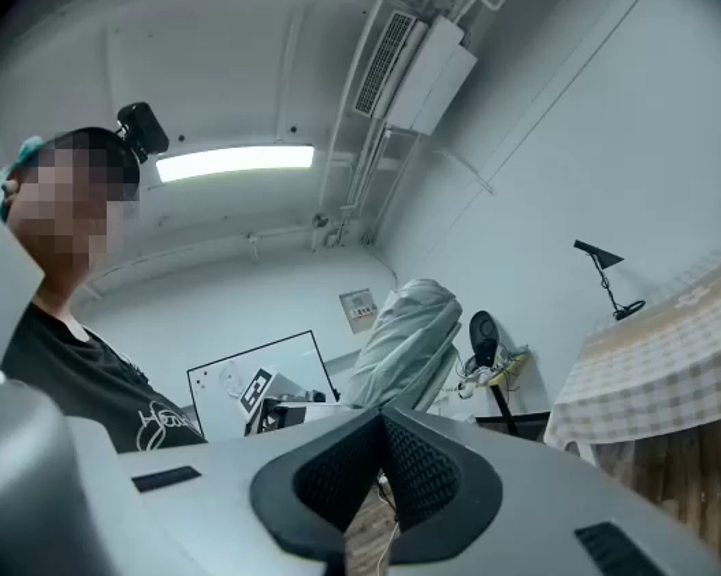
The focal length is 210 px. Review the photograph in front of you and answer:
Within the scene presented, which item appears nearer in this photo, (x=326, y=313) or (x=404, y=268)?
(x=326, y=313)

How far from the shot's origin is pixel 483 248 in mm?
1664

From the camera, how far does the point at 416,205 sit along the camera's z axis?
231.5 cm

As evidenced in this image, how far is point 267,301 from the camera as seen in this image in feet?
7.68

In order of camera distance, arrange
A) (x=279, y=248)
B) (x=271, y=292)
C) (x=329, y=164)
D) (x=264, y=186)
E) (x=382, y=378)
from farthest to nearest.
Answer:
(x=279, y=248) → (x=271, y=292) → (x=264, y=186) → (x=329, y=164) → (x=382, y=378)

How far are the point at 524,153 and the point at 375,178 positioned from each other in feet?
5.50

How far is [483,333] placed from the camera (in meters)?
1.74

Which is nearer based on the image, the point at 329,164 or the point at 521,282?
the point at 521,282

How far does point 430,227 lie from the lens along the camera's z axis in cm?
220.9

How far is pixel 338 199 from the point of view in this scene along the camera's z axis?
8.354 feet

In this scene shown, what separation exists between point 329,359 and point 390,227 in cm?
192.6

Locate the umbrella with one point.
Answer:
(599, 255)

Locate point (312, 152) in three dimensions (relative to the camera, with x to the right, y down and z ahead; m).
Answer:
(-0.395, -1.079, 1.514)

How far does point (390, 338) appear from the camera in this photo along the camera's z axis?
0.573 feet

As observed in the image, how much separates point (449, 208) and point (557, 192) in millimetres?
1017

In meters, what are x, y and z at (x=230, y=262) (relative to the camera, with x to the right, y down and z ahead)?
(-1.651, -0.350, 2.453)

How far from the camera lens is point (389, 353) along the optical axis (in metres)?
0.17

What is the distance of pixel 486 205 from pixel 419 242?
3.142ft
